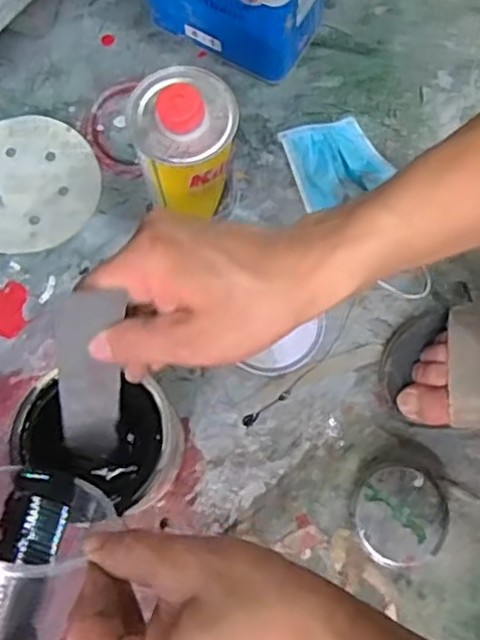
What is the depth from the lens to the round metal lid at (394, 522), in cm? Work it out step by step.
Opposite edges: (398, 463), (398, 569)
Real span across the line of sight ≈ 8.8 cm
Apparent span = 569 - 463 = 106 px
Focal length ≈ 690 px
Distance = focal length · real span / apparent span = 690 · 8.8 / 106 = 57.3 cm
